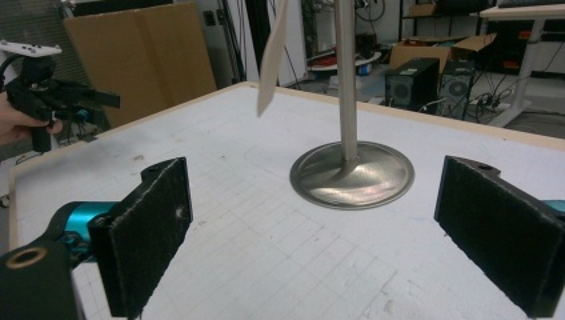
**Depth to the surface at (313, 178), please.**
Approximately 34.6cm.

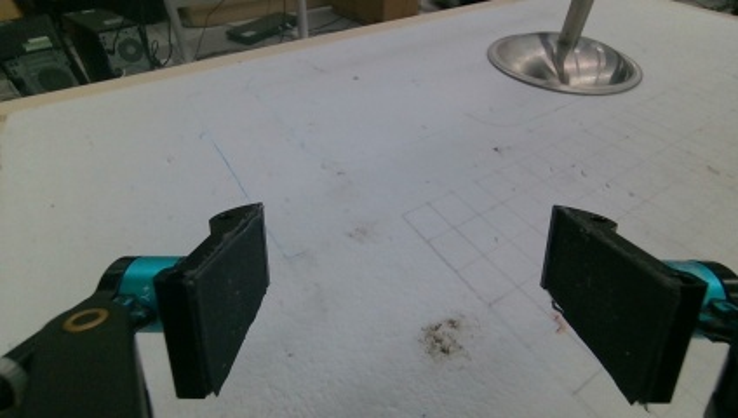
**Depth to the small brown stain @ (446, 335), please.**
Approximately 16.6cm.

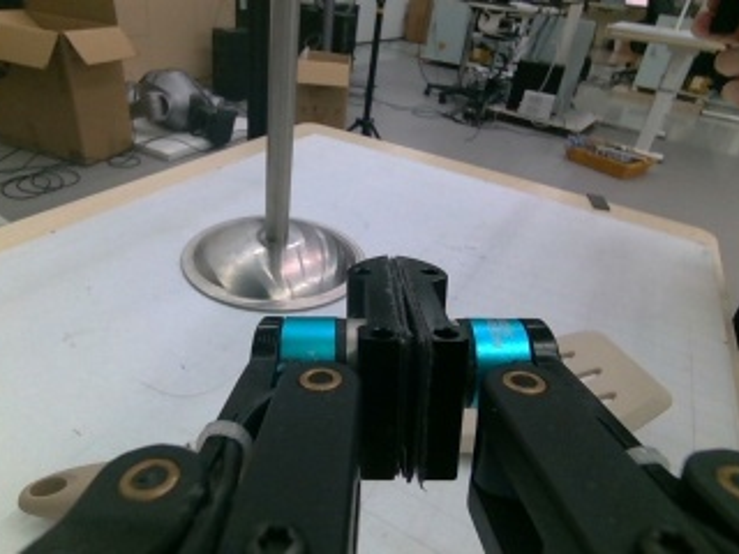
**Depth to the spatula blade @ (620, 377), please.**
Approximately 27.3cm.

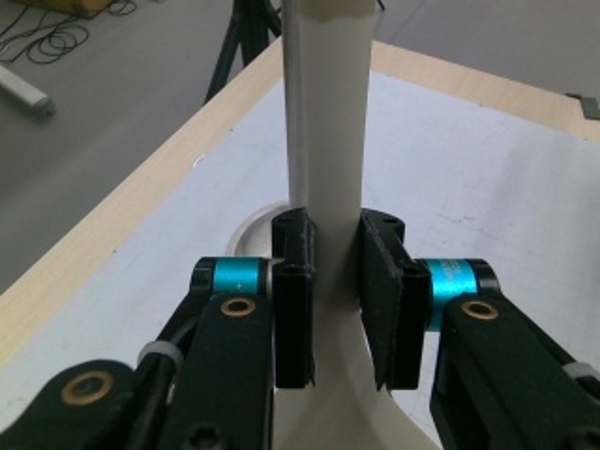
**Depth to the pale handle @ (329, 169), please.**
Approximately 9.5cm.

